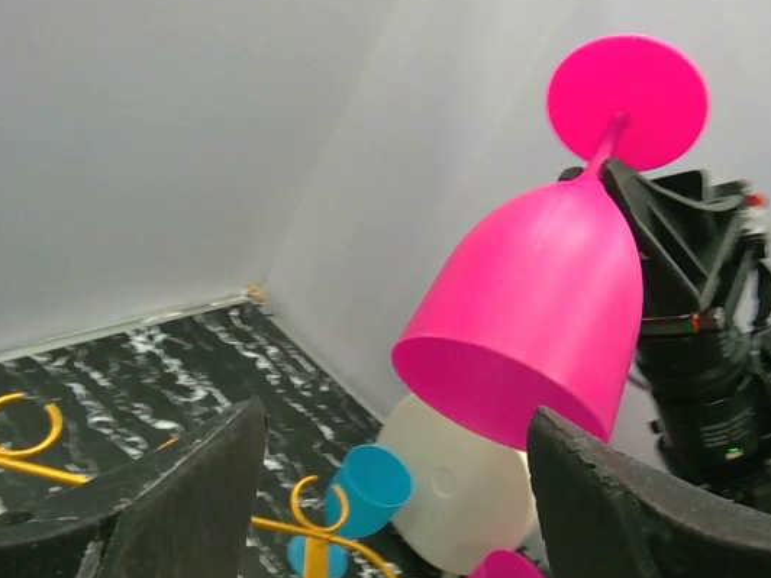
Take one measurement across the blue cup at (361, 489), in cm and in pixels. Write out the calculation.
Actual size ≈ 7.3 cm
Opposite edges: (340, 470), (391, 517)
Size in the image = √((391 − 340)² + (517 − 470)²) = 69 px
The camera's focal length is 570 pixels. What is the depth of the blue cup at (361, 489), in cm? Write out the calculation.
Distance from the camera = focal length × actual size / size in the image = 570 × 7.3 / 69 = 60.3 cm
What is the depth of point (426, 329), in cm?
18.5
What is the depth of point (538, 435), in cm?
13.5
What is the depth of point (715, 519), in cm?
7.3
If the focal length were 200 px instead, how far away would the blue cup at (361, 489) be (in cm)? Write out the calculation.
Distance from the camera = focal length × actual size / size in the image = 200 × 7.3 / 69 = 21.2 cm
